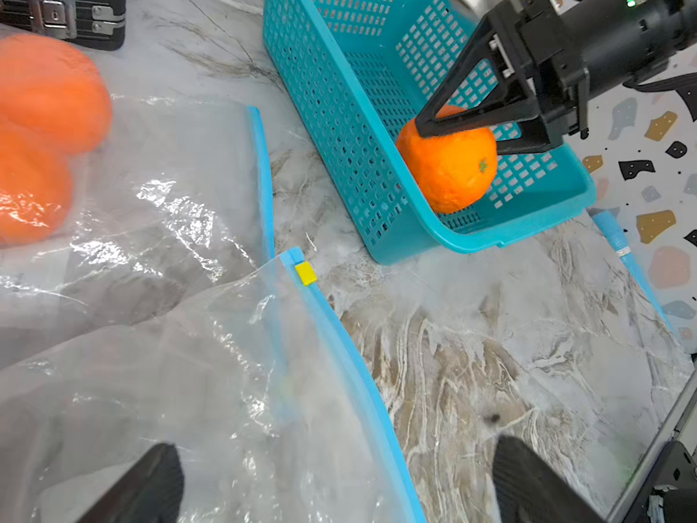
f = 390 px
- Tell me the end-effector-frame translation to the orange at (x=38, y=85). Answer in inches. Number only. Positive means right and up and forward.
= (-6.5, 2.3, 6.6)
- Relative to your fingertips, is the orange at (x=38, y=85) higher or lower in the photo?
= Higher.
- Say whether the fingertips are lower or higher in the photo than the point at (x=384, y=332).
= Lower.
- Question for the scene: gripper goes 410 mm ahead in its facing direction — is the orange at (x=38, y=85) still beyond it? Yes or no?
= No.
